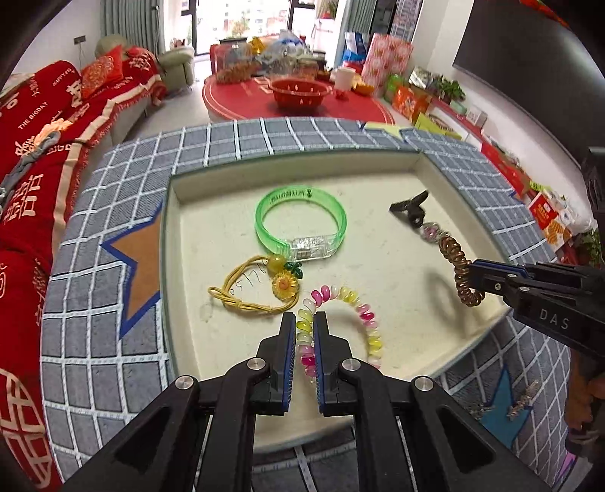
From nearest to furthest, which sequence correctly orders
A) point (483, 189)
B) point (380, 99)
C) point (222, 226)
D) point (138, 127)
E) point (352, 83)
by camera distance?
point (222, 226), point (483, 189), point (352, 83), point (138, 127), point (380, 99)

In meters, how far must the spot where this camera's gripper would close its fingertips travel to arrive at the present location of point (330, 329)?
0.030

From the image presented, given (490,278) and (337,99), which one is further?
(337,99)

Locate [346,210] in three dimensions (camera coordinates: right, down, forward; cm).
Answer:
(3.8, -4.5, 21.2)

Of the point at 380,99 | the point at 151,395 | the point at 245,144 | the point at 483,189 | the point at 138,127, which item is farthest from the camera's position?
the point at 380,99

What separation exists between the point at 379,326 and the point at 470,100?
96.28 inches

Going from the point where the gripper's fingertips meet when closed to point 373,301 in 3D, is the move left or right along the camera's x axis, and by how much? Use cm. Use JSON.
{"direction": "right", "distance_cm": 5.1}

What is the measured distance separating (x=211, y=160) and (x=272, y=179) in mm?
91

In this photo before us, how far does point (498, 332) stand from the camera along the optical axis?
0.164 m

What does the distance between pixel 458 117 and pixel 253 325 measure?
219.2cm

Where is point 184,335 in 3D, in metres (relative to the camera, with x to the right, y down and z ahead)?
(-0.077, 0.048, 0.129)

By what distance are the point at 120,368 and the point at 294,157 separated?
0.233m

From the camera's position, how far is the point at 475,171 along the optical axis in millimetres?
328

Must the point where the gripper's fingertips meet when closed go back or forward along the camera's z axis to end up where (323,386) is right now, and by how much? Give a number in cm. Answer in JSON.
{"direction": "back", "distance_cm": 6.1}

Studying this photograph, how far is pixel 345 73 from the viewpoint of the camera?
0.709 metres

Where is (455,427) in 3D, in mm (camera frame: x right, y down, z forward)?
(43, 48, 43)

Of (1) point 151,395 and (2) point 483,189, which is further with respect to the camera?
(2) point 483,189

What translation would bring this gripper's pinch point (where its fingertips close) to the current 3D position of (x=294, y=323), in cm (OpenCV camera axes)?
(-0.5, -0.4, -2.0)

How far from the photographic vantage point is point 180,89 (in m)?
1.551

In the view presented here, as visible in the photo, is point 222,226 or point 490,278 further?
point 222,226

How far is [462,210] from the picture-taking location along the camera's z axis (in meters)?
0.217

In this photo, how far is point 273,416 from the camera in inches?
4.67

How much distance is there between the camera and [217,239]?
0.180 meters

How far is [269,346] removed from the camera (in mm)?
92

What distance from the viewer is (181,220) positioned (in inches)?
7.36

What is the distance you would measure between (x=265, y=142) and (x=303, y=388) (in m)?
0.275

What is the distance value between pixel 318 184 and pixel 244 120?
0.183 m
